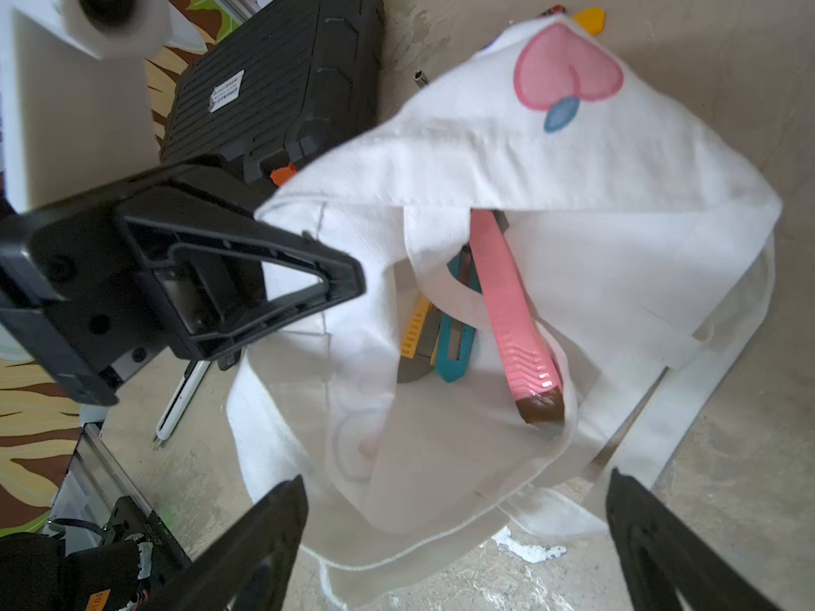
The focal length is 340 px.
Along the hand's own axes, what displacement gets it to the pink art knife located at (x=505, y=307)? 1.4 inches right, 0.9 inches down, 6.1 inches forward
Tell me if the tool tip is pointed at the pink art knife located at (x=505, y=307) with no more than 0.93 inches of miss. No
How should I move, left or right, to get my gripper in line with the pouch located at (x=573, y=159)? Right
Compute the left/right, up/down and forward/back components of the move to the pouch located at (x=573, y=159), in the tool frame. 1.5 inches right, 3.1 inches up, 2.1 inches forward
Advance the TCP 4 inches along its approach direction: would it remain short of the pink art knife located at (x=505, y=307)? Yes
